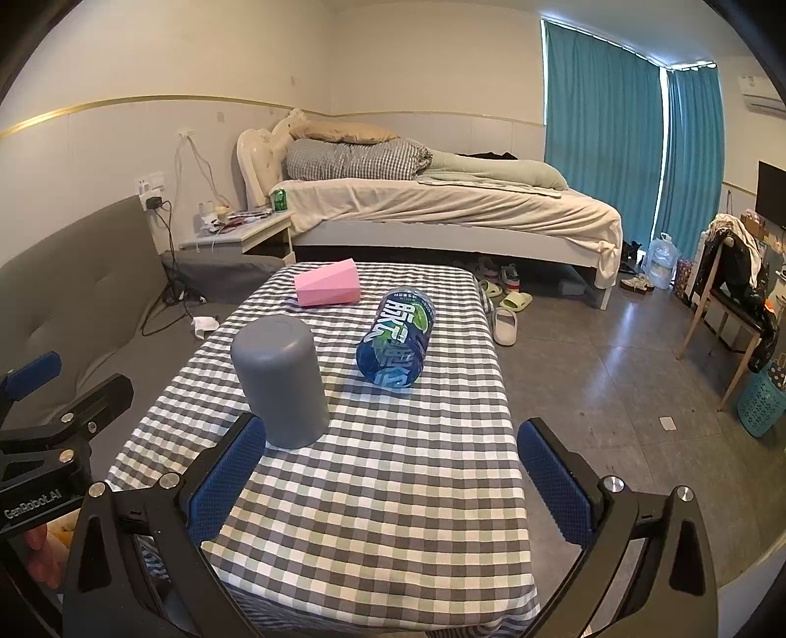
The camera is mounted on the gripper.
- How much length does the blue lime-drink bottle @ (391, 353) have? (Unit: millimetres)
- That's around 116 millimetres.
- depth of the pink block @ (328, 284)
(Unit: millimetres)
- Depth: 440 millimetres.
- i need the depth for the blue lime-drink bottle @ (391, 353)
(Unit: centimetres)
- That's 28.9 centimetres.
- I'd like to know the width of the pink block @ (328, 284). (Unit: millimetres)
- I'd say 59 millimetres.
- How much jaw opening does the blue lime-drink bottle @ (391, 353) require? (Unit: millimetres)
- My estimate is 58 millimetres.
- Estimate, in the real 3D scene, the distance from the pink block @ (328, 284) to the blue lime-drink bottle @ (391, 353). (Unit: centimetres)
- Looks like 19.8 centimetres.
